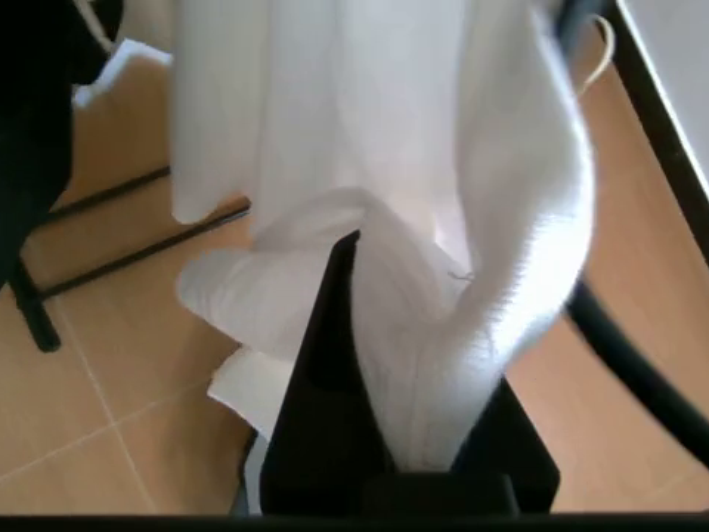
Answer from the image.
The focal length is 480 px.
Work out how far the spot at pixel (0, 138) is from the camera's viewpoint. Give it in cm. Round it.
Roughly 35 cm

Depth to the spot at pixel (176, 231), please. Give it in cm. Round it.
Roughly 117 cm

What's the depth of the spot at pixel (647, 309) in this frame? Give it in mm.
Roughly 1413 mm

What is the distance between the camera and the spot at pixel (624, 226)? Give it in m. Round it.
Roughly 1.43 m

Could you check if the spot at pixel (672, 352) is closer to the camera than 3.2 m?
Yep

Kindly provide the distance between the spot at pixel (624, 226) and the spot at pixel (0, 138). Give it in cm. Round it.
Roughly 151 cm

